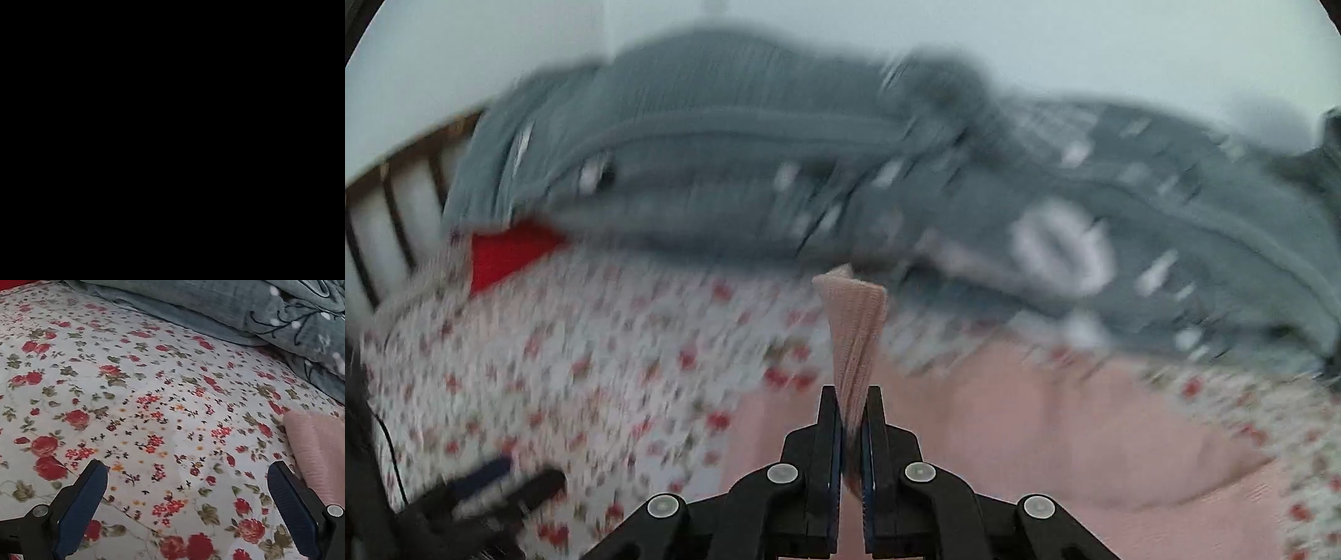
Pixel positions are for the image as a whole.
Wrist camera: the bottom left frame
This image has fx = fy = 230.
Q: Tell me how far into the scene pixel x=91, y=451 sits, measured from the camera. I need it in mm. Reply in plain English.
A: The camera sees pixel x=91, y=451 at a depth of 161 mm.
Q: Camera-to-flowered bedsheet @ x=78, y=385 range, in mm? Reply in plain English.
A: The flowered bedsheet @ x=78, y=385 lies at roughly 207 mm from the camera.
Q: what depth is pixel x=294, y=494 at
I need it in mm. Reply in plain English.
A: Measured from the camera, pixel x=294, y=494 is 81 mm away.
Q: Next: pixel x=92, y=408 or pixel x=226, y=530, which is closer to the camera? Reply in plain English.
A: Comparing pixel x=92, y=408 with pixel x=226, y=530, the nearer to the camera is pixel x=226, y=530.
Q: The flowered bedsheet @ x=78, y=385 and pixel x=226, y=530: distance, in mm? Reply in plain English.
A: Taking depth into account, the flowered bedsheet @ x=78, y=385 and pixel x=226, y=530 are 178 mm apart.
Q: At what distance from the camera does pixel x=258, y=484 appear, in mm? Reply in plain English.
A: Pixel x=258, y=484 has a depth from the camera of 175 mm.
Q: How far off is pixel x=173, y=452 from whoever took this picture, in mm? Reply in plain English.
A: The distance from the camera to pixel x=173, y=452 comes out to 180 mm.
